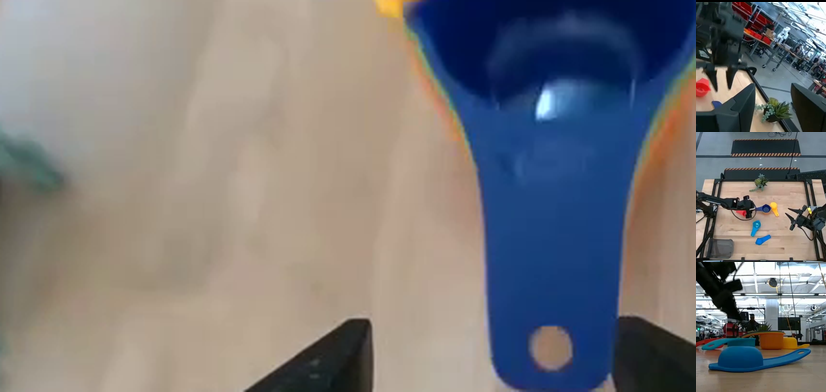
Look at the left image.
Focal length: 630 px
Prompt: How much farther forward along the approach axis is the dark blue cup at (559, 68) than the fingertips?
Response: 11.6 centimeters

Prompt: The dark blue cup at (559, 68): does the gripper go up or down in its camera picture to point straight at it?
Response: up

Prompt: My fingers vs the dark blue cup at (559, 68): how far apart, left to right?
Response: right: 2.9 centimeters

